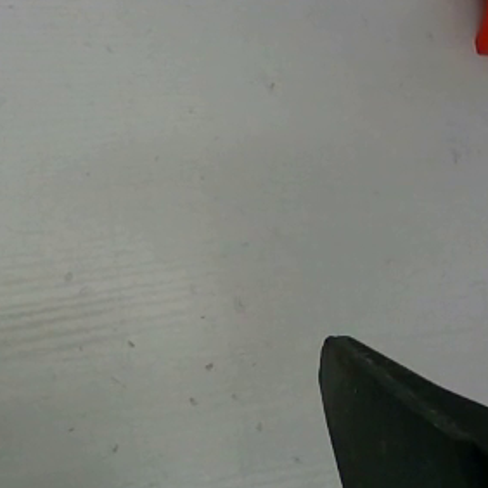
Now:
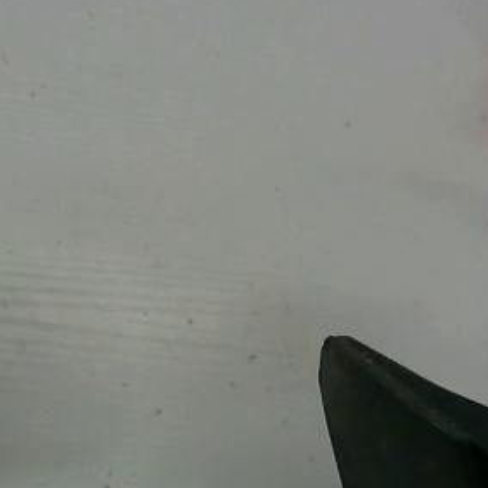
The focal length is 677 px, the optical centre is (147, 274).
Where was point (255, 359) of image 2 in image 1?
[214, 367]
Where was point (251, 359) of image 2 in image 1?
[210, 368]
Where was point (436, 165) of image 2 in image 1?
[384, 103]
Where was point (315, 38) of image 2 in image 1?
[218, 2]
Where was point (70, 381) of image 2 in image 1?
[11, 441]
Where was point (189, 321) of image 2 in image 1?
[132, 345]
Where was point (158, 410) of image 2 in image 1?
[115, 449]
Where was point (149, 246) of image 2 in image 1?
[72, 276]
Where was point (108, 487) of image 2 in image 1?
out of view
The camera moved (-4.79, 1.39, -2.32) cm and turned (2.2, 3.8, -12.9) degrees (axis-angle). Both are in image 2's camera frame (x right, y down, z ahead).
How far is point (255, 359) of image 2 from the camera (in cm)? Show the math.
Same point in image 1: (214, 367)
Lens distortion: small
Without the rotation = (214, 367) rotated by (-2.2, -3.8, 12.9) degrees = (144, 401)
Shift in x = 144 - 255 = -111 px
Pixels from centre = 144 - 147 = -3 px
Depth = (focal length * move right - pixels from centre * move ahead) / shift = (677 * (-4.79) - (-3) * (-2.32)) / (-111) = (-3242.83 - 6.96) / (-111) = -3249.79 / (-111) = 29.3 cm
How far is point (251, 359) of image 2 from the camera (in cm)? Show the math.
Same point in image 1: (210, 368)
Lens distortion: small
Without the rotation = (210, 368) rotated by (-2.2, -3.8, 12.9) degrees = (140, 401)
Shift in x = 140 - 251 = -111 px
Pixels from centre = 140 - 147 = -7 px
Depth = (focal length * move right - pixels from centre * move ahead) / shift = (677 * (-4.79) - (-7) * (-2.32)) / (-111) = (-3242.83 - 16.24) / (-111) = -3259.07 / (-111) = 29.4 cm
